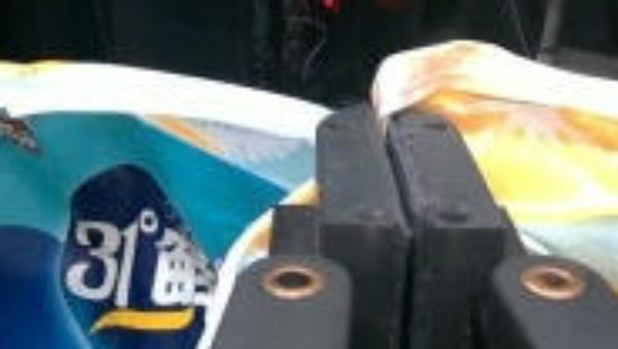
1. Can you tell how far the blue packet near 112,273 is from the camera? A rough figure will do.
roughly 21 cm
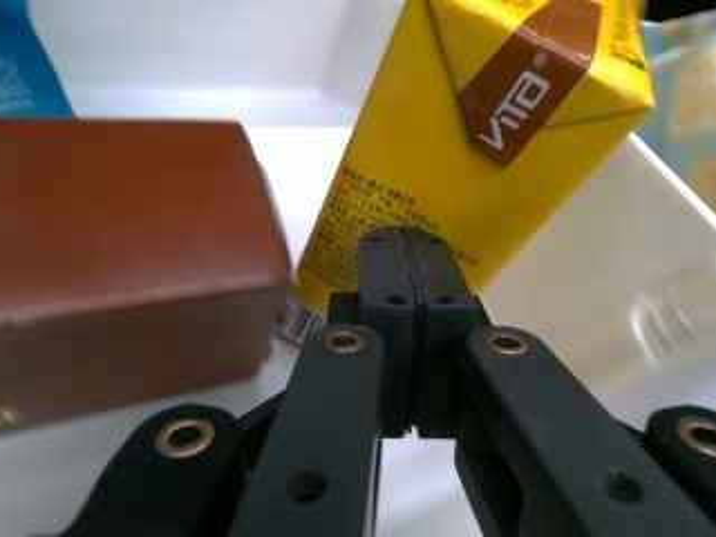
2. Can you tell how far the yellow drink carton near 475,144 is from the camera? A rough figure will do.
roughly 9 cm
